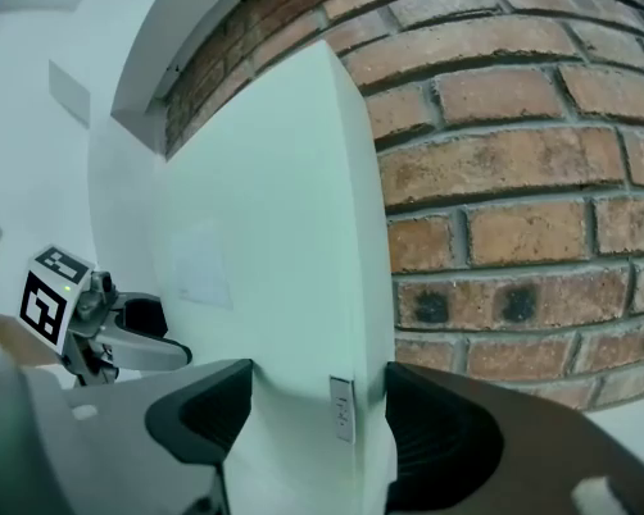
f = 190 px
Which is farther from the spot the photo was taken from, the spot at x=221, y=135 or the small white label strip located at x=344, y=406? Answer in a sentence.
Seen from the camera, of the spot at x=221, y=135 and the small white label strip located at x=344, y=406 the further one is the spot at x=221, y=135.
Which is farther from the spot the photo was taken from, the spot at x=429, y=320 or the spot at x=232, y=165? Answer in a sentence.
Seen from the camera, of the spot at x=429, y=320 and the spot at x=232, y=165 the further one is the spot at x=429, y=320.
Which is farther from the spot the photo was taken from, the spot at x=227, y=190 or the spot at x=281, y=91? Answer in a sentence.
Seen from the camera, of the spot at x=227, y=190 and the spot at x=281, y=91 the further one is the spot at x=227, y=190.
please estimate depth for the spot at x=230, y=319
A rough figure will do. Answer in a sentence.
Measured from the camera, the spot at x=230, y=319 is 10 centimeters away.
